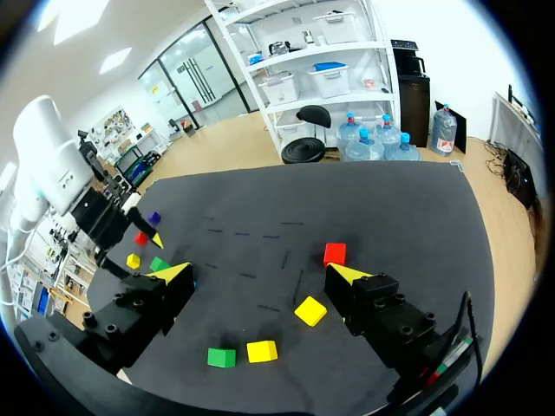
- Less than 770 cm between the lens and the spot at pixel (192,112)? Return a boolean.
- true
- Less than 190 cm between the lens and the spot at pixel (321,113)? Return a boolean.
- true
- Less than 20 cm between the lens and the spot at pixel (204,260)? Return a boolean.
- false
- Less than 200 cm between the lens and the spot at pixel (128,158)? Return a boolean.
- false
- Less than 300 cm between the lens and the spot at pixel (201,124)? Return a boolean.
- false
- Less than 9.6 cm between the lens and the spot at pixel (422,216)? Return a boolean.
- false
